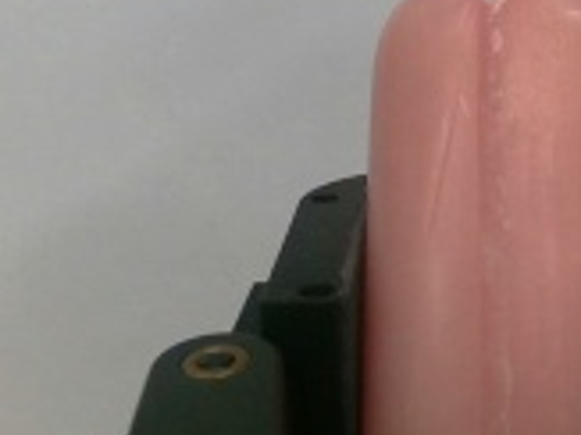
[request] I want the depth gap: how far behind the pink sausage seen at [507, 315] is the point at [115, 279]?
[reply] 12.1 cm
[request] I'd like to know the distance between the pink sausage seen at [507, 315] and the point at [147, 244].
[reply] 13.6 cm
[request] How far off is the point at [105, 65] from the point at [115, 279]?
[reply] 6.1 cm
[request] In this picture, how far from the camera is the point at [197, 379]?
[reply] 7.6 cm
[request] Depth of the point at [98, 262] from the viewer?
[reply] 19.8 cm
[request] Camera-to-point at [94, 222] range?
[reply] 20.3 cm
